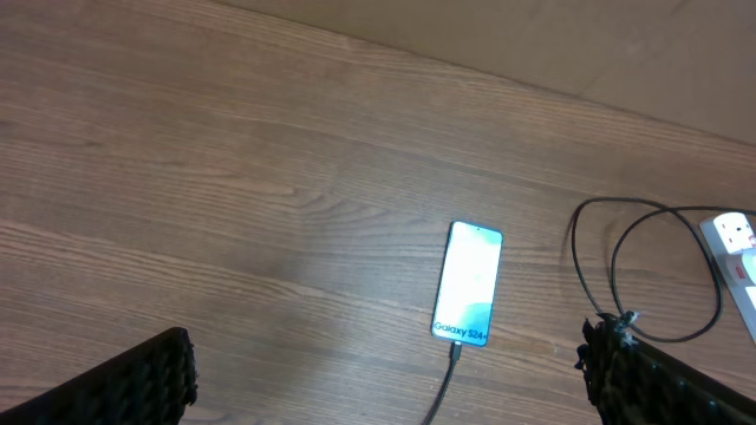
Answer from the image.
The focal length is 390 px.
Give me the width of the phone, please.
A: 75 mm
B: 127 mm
A: 75 mm
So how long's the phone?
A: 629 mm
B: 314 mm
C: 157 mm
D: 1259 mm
C: 157 mm
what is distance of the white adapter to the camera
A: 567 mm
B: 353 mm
A: 567 mm
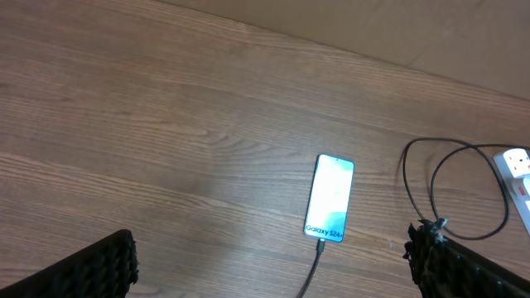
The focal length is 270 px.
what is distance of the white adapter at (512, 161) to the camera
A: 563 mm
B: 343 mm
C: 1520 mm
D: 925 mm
A: 563 mm
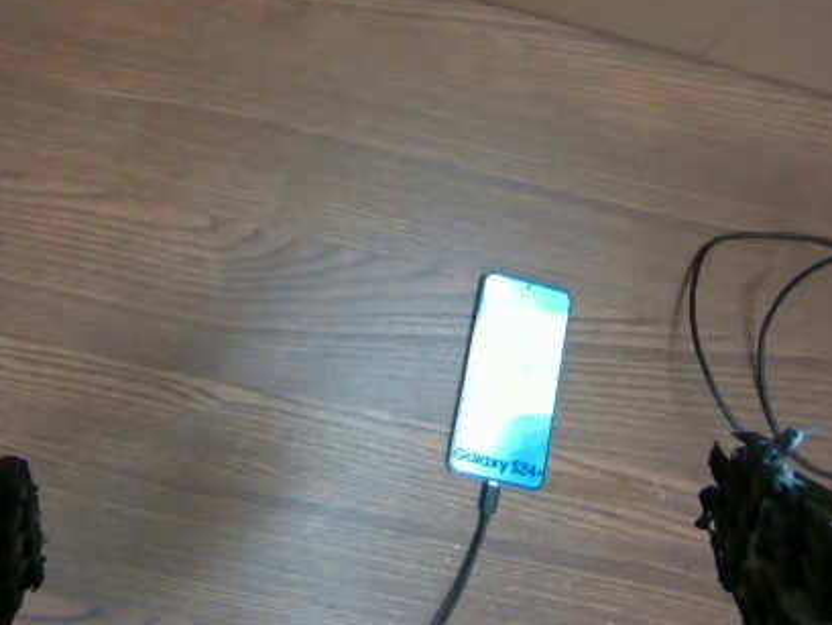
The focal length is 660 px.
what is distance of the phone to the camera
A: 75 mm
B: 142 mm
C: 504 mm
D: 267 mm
C: 504 mm
